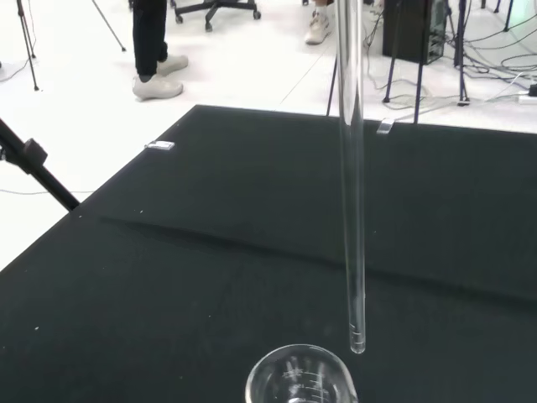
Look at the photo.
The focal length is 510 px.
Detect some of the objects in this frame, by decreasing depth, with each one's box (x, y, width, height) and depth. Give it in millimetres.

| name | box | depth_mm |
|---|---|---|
| white shoe | [305, 13, 26, 31] | 3201 |
| white shoe | [157, 55, 32, 21] | 3009 |
| white shoe | [133, 74, 50, 26] | 2733 |
| black computer tower | [383, 0, 64, 64] | 2667 |
| black tripod | [0, 119, 80, 92] | 669 |
| clear glass beaker | [245, 344, 112, 59] | 365 |

